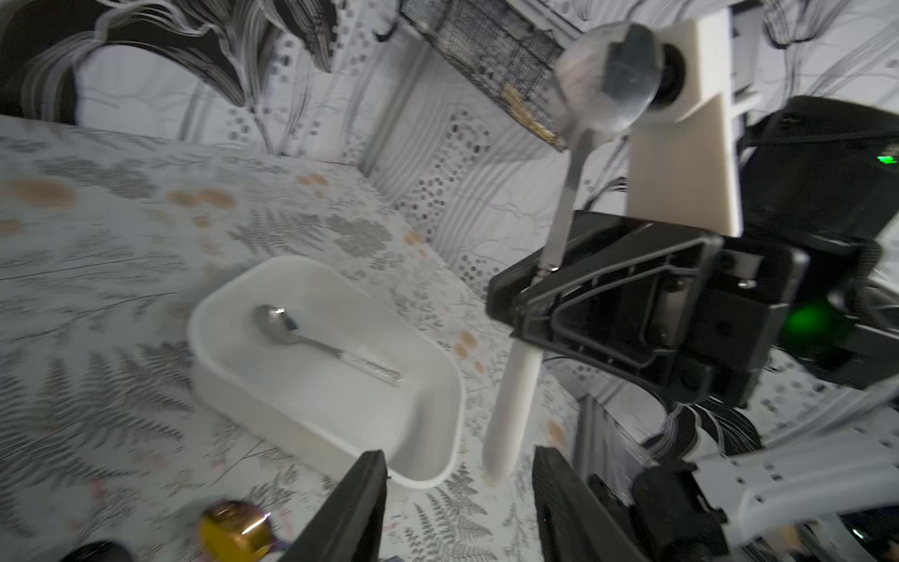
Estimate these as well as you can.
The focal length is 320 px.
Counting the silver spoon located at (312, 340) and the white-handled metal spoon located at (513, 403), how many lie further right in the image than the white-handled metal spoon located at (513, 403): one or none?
None.
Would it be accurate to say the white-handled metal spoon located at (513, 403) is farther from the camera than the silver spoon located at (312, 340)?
No.
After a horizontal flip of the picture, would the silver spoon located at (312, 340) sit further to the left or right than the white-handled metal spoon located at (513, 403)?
Right.
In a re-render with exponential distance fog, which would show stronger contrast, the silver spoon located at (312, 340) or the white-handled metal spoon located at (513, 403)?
The white-handled metal spoon.
